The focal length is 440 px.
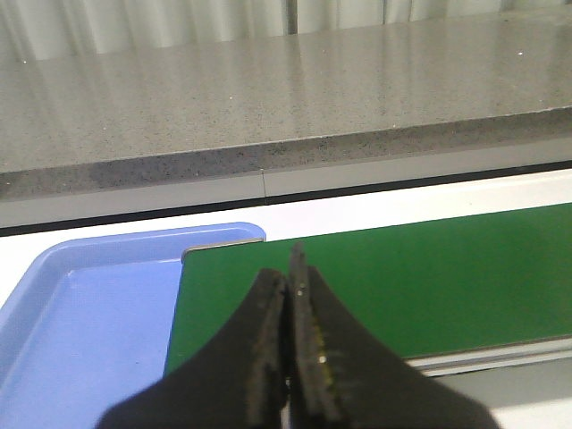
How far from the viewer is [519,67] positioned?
0.74 metres

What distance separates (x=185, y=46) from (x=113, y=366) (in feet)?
2.93

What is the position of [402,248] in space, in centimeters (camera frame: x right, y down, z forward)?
(10.4, 4.9, 39.6)

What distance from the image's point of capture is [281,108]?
672 millimetres

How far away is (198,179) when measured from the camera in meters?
0.59

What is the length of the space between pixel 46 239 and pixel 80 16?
0.70m

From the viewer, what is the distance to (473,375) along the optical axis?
1.059 feet

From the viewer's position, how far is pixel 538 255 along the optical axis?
0.37 metres

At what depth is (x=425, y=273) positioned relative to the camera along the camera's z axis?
366mm

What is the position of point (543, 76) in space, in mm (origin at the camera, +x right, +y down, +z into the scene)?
(397, -182, 682)

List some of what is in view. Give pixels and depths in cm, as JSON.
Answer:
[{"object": "green conveyor belt", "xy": [447, 278], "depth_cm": 35.9}, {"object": "blue tray", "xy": [81, 340], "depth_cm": 42.6}]

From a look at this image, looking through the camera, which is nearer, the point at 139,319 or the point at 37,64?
the point at 139,319

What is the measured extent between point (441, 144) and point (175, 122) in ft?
1.25

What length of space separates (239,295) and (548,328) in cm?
23.0

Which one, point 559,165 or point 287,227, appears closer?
point 287,227

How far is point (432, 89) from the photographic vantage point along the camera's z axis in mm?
690

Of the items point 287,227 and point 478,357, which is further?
point 287,227

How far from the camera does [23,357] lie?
41.4 centimetres
